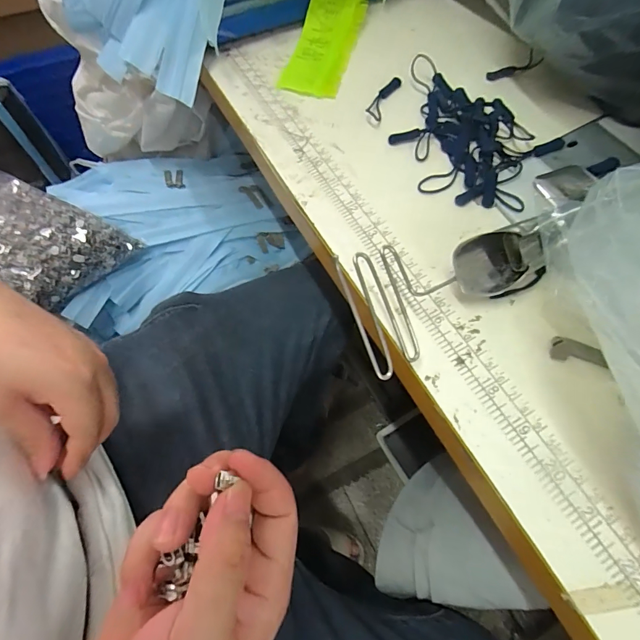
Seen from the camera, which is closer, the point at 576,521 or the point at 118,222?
the point at 576,521

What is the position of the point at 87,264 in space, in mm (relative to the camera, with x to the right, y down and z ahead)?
(-290, -69, 465)

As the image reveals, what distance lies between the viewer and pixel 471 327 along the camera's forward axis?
0.237 meters

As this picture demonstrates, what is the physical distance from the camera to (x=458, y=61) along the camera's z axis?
33.5 cm

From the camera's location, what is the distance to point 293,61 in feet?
1.152

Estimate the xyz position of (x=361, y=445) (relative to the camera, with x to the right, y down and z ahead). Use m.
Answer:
(0.097, 0.292, 0.882)

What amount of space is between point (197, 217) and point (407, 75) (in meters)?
0.347

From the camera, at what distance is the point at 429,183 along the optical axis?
11.09 inches

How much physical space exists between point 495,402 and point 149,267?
0.492m

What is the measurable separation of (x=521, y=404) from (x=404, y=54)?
0.315 metres

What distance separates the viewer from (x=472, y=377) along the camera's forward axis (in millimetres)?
225

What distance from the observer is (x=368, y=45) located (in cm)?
34.6

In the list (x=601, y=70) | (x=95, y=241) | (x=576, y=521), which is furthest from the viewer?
(x=95, y=241)

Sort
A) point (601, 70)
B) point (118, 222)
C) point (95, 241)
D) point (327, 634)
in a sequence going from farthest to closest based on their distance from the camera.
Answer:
point (118, 222)
point (95, 241)
point (327, 634)
point (601, 70)

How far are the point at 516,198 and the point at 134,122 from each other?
0.498 meters

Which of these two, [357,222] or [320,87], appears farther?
[320,87]

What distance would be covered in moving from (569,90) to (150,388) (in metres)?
0.454

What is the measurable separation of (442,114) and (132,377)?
14.91 inches

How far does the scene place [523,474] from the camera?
0.202 m

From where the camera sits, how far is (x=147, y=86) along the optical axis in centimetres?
49.8

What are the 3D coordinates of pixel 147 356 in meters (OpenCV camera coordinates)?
(-0.183, 0.039, 0.399)

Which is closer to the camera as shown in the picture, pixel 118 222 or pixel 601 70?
pixel 601 70

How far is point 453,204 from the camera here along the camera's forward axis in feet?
0.901
